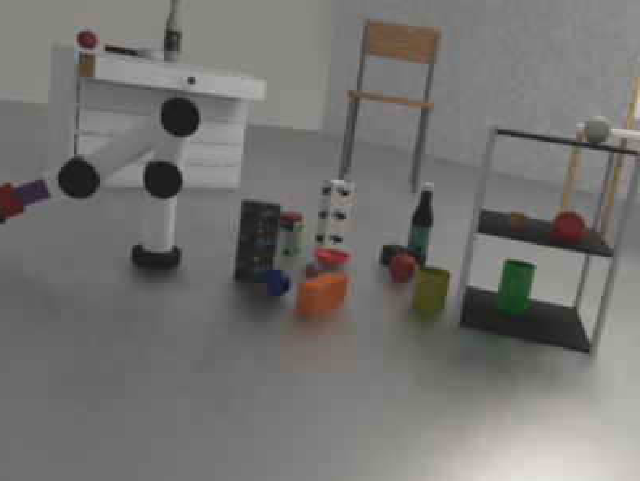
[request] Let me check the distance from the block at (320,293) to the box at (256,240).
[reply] approximately 22cm
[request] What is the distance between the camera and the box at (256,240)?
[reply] approximately 138cm
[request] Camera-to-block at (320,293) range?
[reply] approximately 125cm
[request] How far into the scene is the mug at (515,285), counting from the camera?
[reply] approximately 137cm
